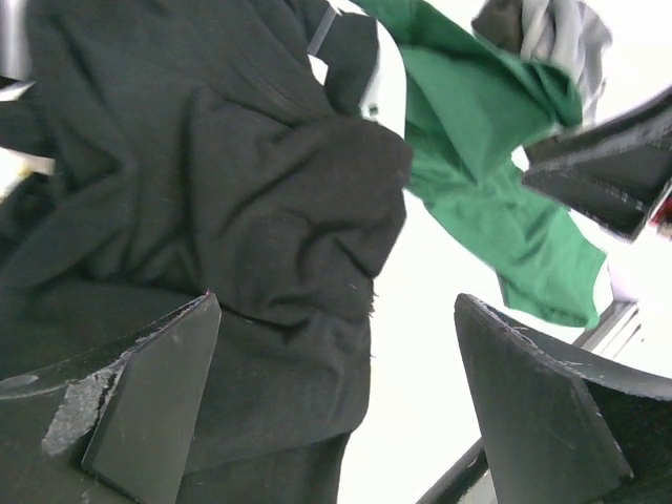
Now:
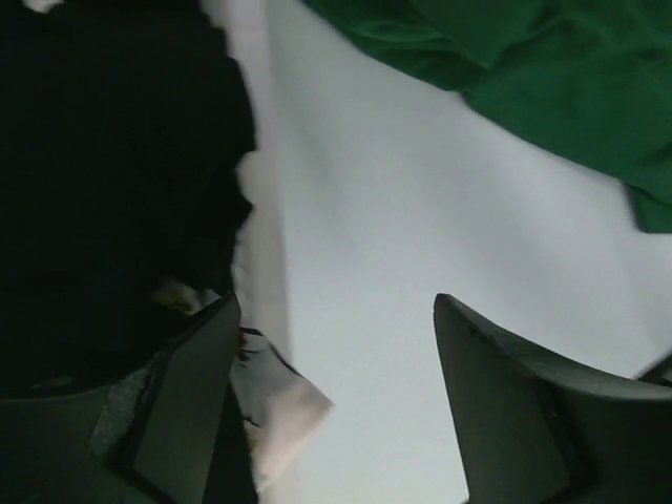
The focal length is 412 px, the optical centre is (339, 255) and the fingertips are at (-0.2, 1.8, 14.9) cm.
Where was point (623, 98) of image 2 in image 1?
[500, 225]
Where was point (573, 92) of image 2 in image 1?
[479, 216]
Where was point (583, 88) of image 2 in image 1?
[484, 215]
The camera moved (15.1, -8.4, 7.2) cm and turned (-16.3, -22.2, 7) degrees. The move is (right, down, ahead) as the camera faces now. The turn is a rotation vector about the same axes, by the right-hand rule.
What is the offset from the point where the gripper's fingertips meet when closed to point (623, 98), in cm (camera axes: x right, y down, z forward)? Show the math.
Match in image 1: (500, 225)
Lens distortion: small
Without the rotation = (500, 225) rotated by (16.3, 22.2, -7) degrees = (742, 31)
Parallax in x = 742 − 623 = 119 px
Pixels from centre = 742 − 339 = 403 px
Depth = (focal length × move right − pixels from centre × move ahead) / parallax = (412 × 15.1 − 403 × 7.2) / 119 = (6221.2 − 2901.6) / 119 = 3319.6 / 119 = 27.9 cm
Right of the camera ≈ 19.5 cm
Down from the camera ≈ -10.8 cm
From the fingertips = (right, down, depth) − fingertips = (19.5, -10.8, 27.9) − (-0.2, 1.8, 14.9) = (19.7, -12.6, 13.0) cm
Between the fingers? no
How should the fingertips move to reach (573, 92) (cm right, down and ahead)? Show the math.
Match in image 1: (479, 216)
Lens distortion: small
Without the rotation = (479, 216) rotated by (16.3, 22.2, -7) degrees = (706, 25)
Parallax in x = 706 − 573 = 133 px
Pixels from centre = 706 − 339 = 367 px
Depth = (focal length × move right − pixels from centre × move ahead) / parallax = (412 × 15.1 − 367 × 7.2) / 133 = (6221.2 − 2642.4) / 133 = 3578.8 / 133 = 26.9 cm
Right of the camera ≈ 15.5 cm
Down from the camera ≈ -10.8 cm
From the fingertips = (right, down, depth) − fingertips = (15.5, -10.8, 26.9) − (-0.2, 1.8, 14.9) = (15.7, -12.6, 12.0) cm
Between the fingers? no
